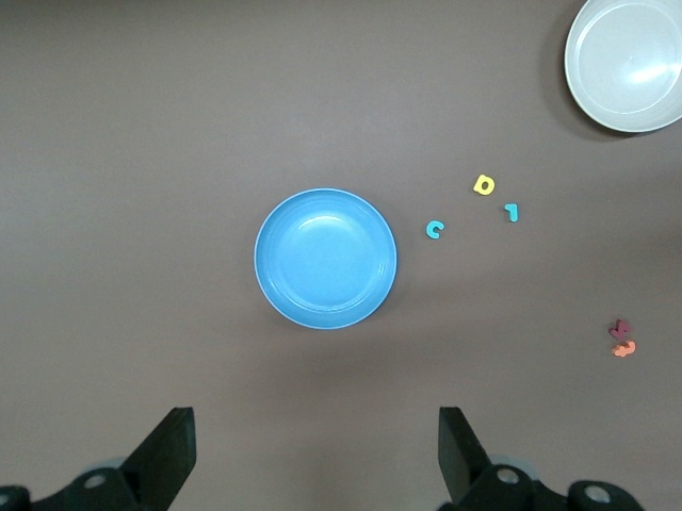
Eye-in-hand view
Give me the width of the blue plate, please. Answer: 198 mm
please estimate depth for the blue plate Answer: 591 mm
